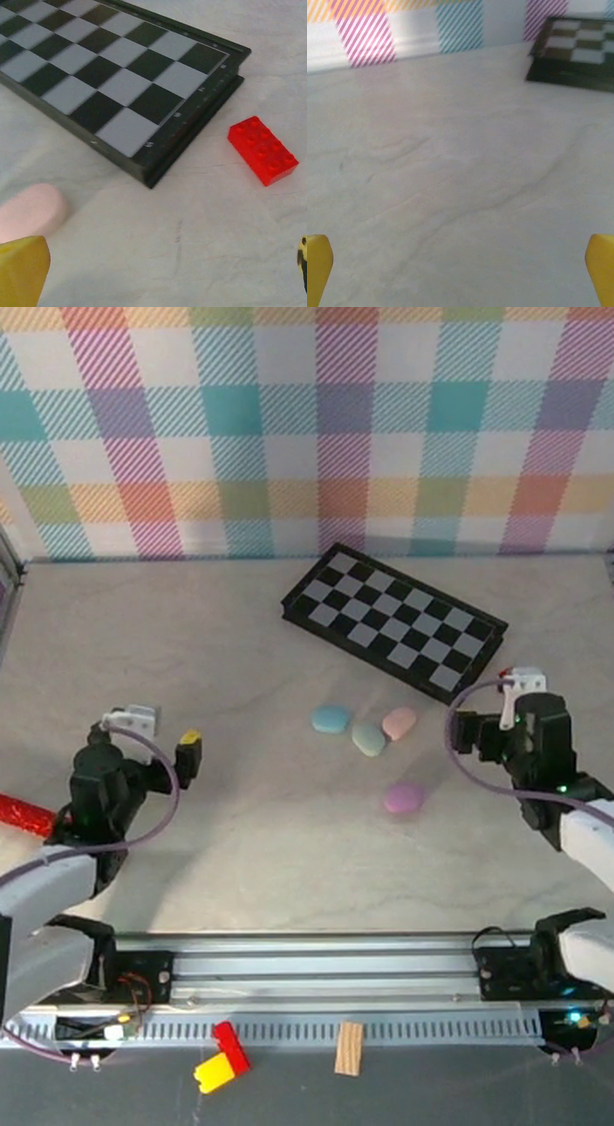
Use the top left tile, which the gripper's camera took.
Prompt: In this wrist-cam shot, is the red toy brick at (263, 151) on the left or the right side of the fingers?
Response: right

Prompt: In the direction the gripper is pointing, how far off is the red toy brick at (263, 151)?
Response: roughly 13.7 cm

